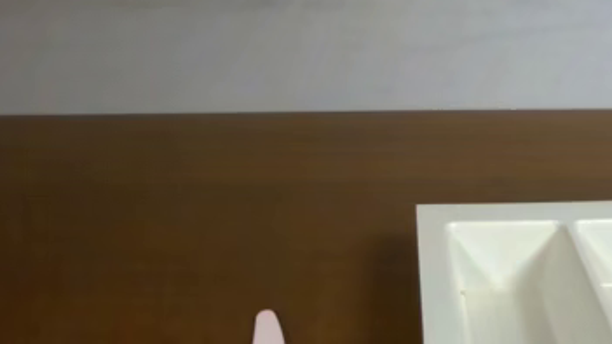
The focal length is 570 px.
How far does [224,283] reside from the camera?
0.389 m

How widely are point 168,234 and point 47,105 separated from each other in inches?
12.39

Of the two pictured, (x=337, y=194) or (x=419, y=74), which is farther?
(x=419, y=74)

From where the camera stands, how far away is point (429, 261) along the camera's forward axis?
0.305 metres

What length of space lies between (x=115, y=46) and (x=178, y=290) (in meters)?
0.340

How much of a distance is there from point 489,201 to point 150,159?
31.7cm

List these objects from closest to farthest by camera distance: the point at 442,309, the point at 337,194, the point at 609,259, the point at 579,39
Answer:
1. the point at 442,309
2. the point at 609,259
3. the point at 337,194
4. the point at 579,39

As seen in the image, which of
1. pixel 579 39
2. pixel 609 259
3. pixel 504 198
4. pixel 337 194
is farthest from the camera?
pixel 579 39

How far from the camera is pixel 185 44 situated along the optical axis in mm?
618

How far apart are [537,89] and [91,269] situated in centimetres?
45.0

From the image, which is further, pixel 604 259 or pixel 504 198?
pixel 504 198

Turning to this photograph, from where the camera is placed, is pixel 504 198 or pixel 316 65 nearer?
pixel 504 198

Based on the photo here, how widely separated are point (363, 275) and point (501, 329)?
0.321 ft

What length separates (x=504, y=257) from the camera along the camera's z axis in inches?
13.42

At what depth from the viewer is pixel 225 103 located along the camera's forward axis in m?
0.641

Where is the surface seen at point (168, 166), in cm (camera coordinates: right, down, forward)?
(-12.3, -0.4, 54.9)

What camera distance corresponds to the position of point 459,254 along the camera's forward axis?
0.343 metres

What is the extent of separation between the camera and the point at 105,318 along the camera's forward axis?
37.3 cm

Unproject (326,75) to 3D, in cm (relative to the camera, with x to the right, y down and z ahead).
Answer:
(2.4, -10.1, 60.8)

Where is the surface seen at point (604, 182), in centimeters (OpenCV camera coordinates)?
(25.1, 0.8, 44.3)

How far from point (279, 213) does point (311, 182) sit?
5.3cm

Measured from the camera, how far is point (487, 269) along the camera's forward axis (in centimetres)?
34.6

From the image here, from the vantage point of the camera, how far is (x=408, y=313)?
340mm
